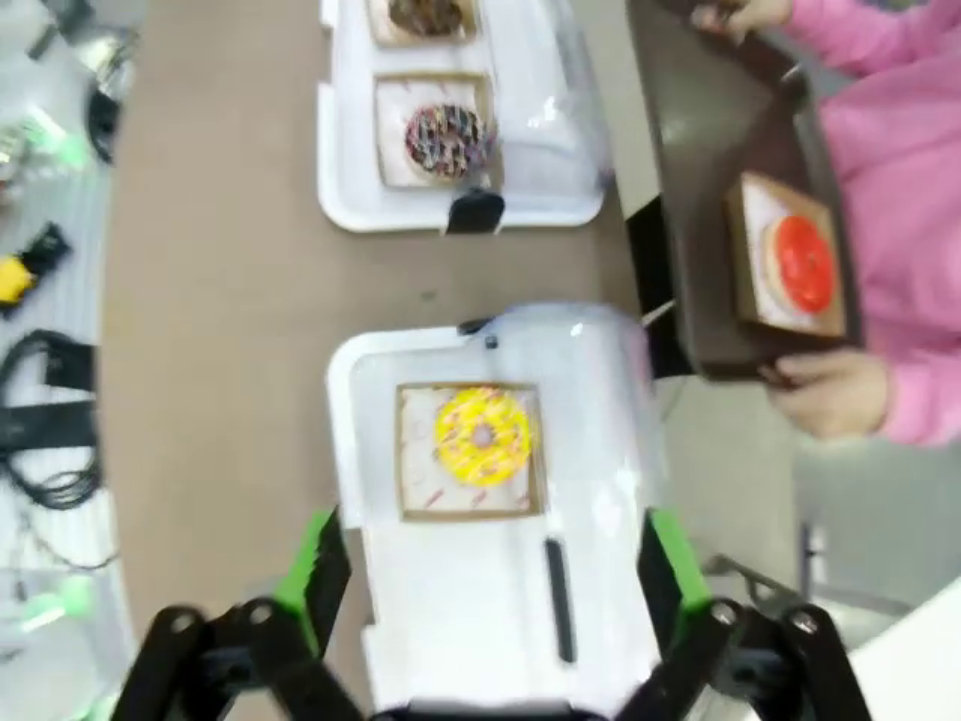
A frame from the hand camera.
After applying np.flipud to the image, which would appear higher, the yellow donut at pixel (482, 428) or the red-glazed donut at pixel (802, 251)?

The yellow donut

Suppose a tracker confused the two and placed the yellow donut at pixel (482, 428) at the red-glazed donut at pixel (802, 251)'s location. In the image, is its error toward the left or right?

Right

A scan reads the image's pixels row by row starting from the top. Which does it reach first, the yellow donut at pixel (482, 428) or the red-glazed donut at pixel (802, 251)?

The red-glazed donut

